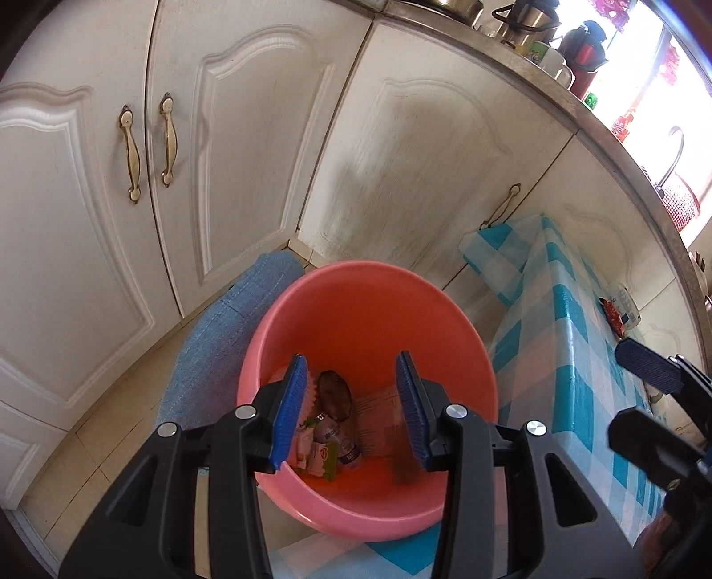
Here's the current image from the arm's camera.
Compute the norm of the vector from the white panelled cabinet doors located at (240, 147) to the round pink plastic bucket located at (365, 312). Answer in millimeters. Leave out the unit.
327

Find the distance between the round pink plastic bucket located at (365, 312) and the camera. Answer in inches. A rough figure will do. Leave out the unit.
11

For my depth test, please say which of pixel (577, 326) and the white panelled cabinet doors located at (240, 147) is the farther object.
white panelled cabinet doors located at (240, 147)

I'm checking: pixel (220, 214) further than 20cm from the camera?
yes

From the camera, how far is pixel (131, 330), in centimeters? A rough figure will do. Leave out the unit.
38

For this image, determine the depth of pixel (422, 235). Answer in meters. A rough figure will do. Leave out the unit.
0.58

